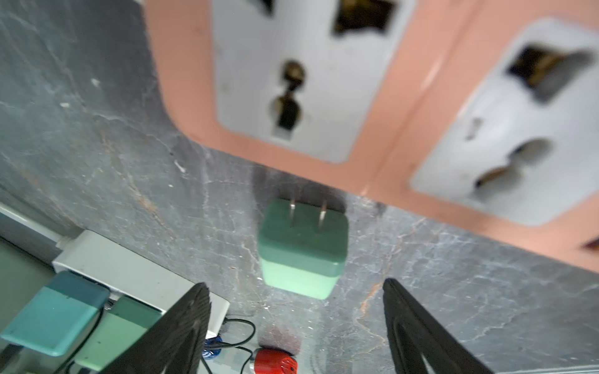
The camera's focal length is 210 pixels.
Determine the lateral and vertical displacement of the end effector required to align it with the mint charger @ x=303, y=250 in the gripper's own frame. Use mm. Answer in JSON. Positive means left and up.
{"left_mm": -3, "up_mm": 21}
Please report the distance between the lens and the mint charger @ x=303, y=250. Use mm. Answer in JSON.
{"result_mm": 92}
